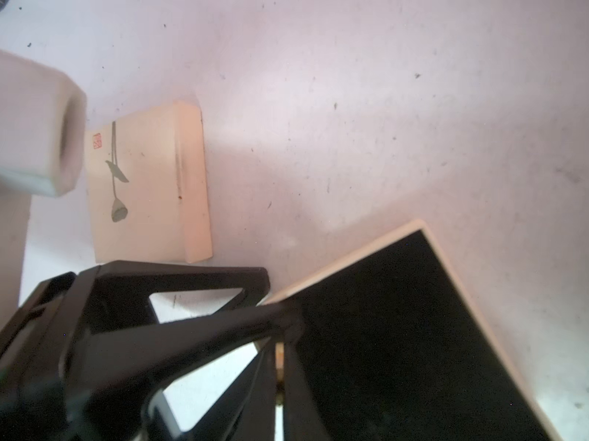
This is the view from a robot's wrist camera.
> Report the depth value at the flat cream lid at (x=147, y=183). Answer in m. Roughly is fine.
Close to 0.15 m.
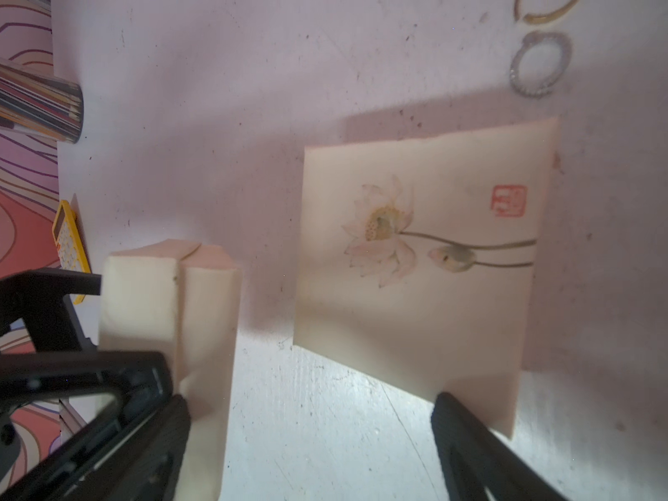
> Report the depth value at the held box at (x=170, y=303). Answer in m. Roughly is fine.
Close to 0.09 m.
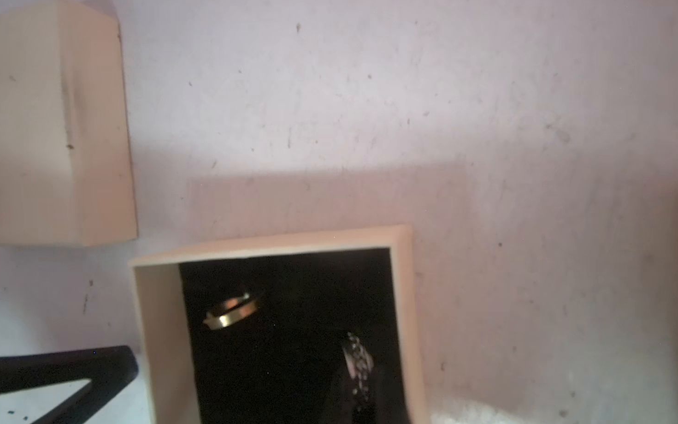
> Report the depth value at the spot at (x=195, y=94). Answer in m. Roughly is fine.
Close to 0.13 m.
